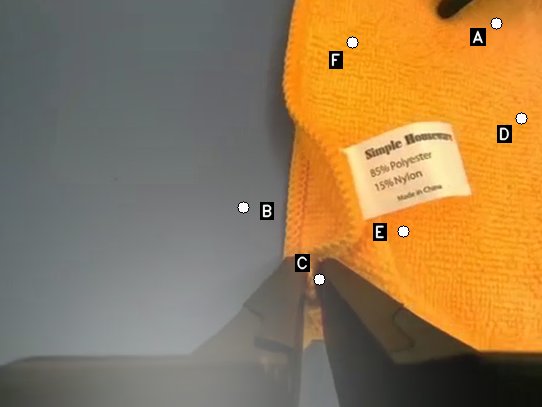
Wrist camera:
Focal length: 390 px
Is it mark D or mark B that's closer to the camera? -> mark B
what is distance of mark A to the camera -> 14.5 cm
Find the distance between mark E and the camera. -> 12.4 cm
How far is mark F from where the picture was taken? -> 13.6 cm
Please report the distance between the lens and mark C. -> 10.0 cm
